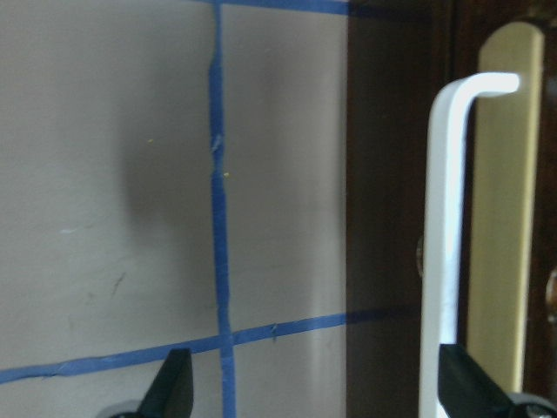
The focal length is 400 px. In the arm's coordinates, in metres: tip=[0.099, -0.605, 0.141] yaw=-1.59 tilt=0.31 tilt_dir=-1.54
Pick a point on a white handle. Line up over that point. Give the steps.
White handle: at (453, 100)
Spot straight below the gripper: (237, 271)
Gap right in the image ≈ 0.068 m
Gap up in the image ≈ 0.103 m
Image right, in the arm's axes = (cos(yaw), sin(yaw)) = (cos(-1.59), sin(-1.59)) = (-0.019, -1.000)
Image up, in the arm's axes = (-sin(yaw), cos(yaw)) = (1.000, -0.019)
Move = gap right * image right + gap up * image up = 0.068 * (-0.019, -1.000) + 0.103 * (1.000, -0.019) = (0.102, -0.070) m
Goal = tip + move = (0.099, -0.605) + (0.102, -0.070) = (0.201, -0.675) m
Length of the move = sqrt(0.102^2 + (-0.070)^2) = 0.124 m
Lined up before the move (within 0.02 m)? 0.124 >= 0.02, so no
